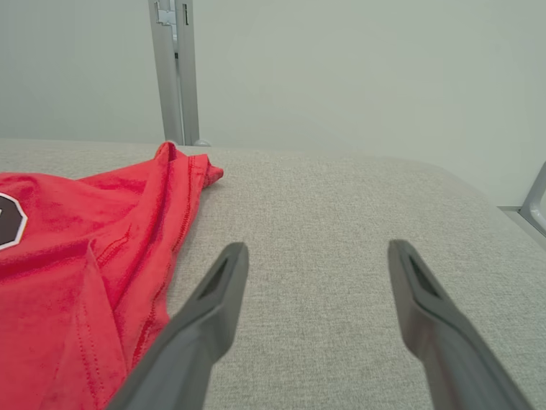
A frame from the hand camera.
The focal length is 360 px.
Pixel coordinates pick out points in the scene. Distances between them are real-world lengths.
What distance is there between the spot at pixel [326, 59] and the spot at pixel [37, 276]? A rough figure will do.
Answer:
0.62 m
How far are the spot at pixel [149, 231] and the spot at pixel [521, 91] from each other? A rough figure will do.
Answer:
0.88 m
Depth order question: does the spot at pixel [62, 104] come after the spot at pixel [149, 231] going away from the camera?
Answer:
Yes
